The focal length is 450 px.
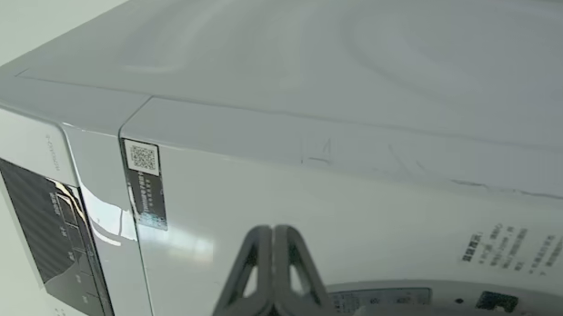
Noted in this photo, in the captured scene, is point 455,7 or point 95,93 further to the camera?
point 455,7

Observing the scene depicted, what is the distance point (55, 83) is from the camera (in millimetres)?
311

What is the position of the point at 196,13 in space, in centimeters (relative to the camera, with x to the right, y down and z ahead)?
(-8.7, -14.6, 47.2)

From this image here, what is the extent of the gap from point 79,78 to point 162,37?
0.337ft

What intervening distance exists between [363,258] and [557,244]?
0.341 feet

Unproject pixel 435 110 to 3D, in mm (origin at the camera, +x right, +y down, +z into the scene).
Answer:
(99, -31, 301)

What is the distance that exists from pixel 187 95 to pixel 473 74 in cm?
21.6

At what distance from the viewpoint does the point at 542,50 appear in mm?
414

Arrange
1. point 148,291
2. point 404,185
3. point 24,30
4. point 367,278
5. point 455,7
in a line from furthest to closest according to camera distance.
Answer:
point 24,30 > point 455,7 > point 148,291 > point 367,278 > point 404,185

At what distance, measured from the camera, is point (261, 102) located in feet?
0.988

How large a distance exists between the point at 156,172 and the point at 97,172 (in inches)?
1.69

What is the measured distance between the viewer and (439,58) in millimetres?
382

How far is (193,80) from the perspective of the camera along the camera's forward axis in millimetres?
326

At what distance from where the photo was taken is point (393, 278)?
0.273 meters

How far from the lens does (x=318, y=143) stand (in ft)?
0.849

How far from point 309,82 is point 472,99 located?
0.113 m

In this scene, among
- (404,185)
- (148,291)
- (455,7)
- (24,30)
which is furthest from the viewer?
(24,30)

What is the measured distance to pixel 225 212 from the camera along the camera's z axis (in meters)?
0.273

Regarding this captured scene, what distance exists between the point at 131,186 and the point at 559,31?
17.24 inches

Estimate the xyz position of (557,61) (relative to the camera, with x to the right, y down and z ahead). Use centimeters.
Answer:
(23.1, -8.1, 39.1)

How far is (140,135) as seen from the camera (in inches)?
10.23

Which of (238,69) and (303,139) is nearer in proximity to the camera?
(303,139)
